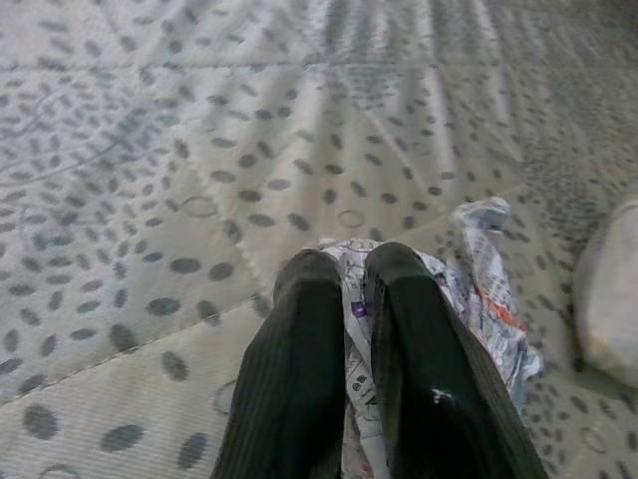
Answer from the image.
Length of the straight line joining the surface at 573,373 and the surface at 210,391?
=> 14.6 centimetres
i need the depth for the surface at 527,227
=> 21.4 centimetres
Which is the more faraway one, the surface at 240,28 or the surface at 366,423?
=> the surface at 240,28
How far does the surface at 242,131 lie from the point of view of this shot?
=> 16.2 centimetres
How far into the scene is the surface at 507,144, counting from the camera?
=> 25.8 centimetres
